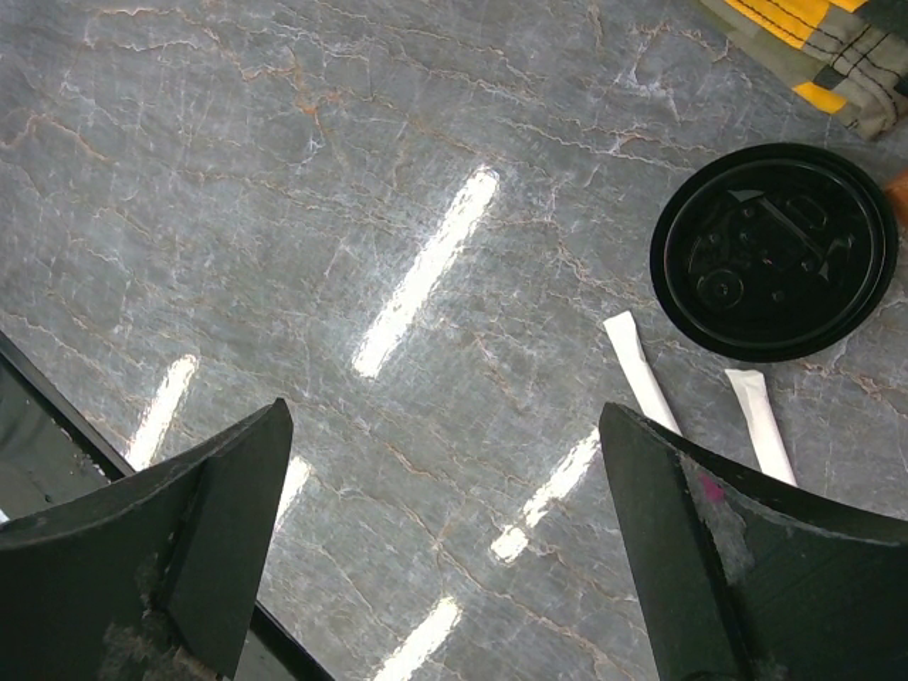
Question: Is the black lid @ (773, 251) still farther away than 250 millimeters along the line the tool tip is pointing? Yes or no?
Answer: no

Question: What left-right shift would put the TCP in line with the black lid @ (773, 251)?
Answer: right by 5.7 inches

